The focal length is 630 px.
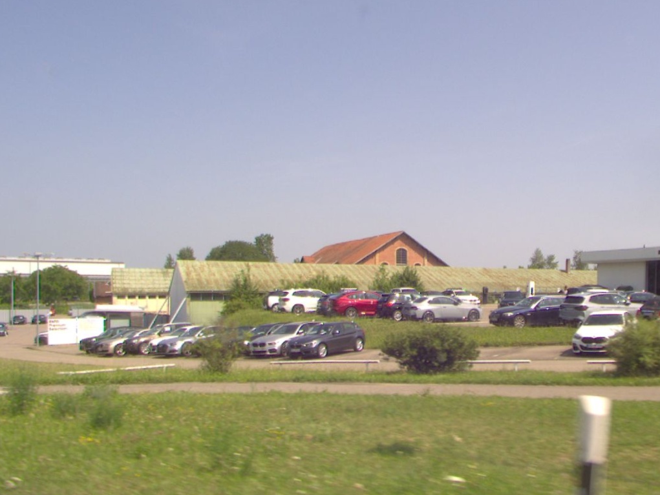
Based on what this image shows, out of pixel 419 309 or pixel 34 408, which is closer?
pixel 34 408

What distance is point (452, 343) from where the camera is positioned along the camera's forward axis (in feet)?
51.6

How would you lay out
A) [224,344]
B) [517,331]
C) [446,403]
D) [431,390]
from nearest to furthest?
[446,403] < [431,390] < [224,344] < [517,331]

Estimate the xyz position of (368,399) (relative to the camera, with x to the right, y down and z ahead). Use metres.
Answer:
(0.70, 2.67, 11.46)

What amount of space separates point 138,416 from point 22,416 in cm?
130

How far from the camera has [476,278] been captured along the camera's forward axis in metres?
75.2

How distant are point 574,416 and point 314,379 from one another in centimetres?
732

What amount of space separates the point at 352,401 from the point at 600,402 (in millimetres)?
4359

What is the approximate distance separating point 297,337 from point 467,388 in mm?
14904

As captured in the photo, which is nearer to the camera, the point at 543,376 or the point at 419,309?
the point at 543,376

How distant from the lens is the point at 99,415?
7.93 metres

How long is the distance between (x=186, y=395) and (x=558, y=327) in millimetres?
19866

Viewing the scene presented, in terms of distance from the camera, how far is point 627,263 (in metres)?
63.0

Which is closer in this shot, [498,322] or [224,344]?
[224,344]

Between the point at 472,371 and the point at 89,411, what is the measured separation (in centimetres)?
1032

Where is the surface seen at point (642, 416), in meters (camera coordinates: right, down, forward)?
(4.79, 2.48, 9.07)

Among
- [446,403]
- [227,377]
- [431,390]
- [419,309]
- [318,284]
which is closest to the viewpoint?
[446,403]

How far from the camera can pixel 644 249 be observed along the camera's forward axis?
59.0 m

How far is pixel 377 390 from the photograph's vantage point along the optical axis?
1226cm

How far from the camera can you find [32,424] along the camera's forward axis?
24.4ft

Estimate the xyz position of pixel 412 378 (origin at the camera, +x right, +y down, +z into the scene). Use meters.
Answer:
(2.00, 3.03, 15.01)

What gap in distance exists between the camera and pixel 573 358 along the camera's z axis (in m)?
20.3

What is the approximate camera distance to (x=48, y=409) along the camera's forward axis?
8.37 m
